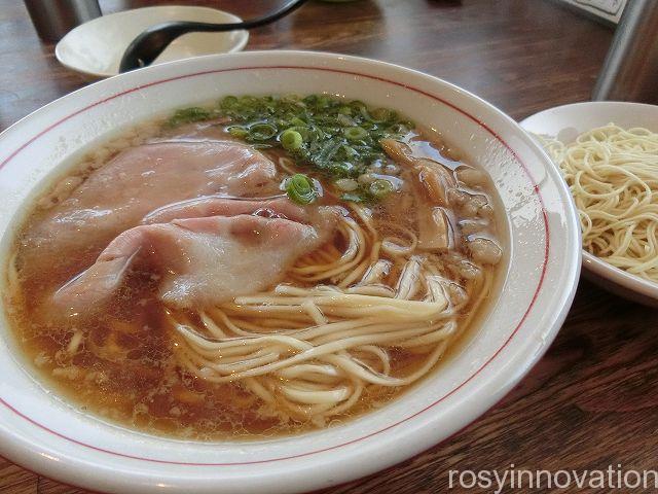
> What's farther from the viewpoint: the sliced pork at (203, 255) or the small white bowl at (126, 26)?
the small white bowl
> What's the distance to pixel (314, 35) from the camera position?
46.8 cm
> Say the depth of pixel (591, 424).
23.2 cm
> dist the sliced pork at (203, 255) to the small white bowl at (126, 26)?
23.8 cm
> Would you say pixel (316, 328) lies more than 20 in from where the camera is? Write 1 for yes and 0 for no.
0
